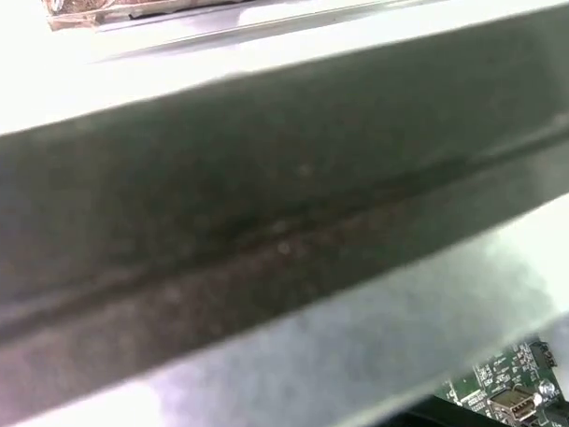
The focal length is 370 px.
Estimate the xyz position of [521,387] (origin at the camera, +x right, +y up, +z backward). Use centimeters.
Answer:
(11.9, -8.7, -18.3)

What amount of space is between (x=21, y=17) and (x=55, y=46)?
0.82 inches

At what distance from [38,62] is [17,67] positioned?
0.010m

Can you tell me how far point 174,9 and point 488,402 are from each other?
0.862 ft

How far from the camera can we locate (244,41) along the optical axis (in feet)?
0.706

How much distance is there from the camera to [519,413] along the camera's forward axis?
0.170 meters

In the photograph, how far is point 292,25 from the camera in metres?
0.223

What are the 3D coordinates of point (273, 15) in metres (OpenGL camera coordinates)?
(-0.007, 0.118, -0.220)

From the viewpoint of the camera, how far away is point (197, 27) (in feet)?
0.686

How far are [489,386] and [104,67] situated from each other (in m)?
0.256

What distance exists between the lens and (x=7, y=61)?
0.184 metres

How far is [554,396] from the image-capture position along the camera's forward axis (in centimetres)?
18.8

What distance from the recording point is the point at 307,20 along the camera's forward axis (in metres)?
0.226

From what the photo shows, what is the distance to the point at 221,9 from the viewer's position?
8.40 inches

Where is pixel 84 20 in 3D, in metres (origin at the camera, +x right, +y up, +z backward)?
(-0.103, 0.099, -0.189)

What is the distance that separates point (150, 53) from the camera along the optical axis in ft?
0.663
